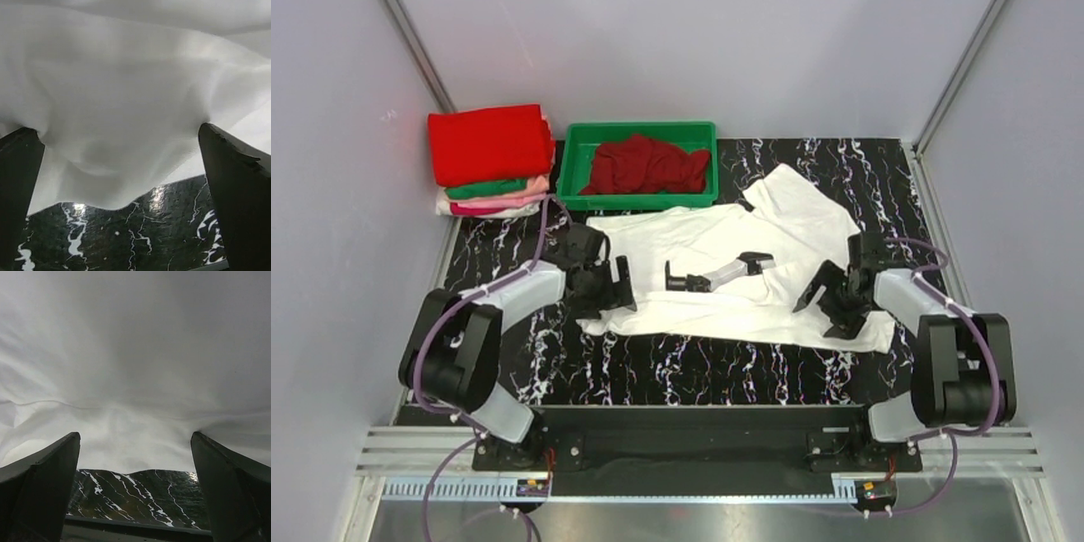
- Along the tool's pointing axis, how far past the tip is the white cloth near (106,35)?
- 24 millimetres forward.
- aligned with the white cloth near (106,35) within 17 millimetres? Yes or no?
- no
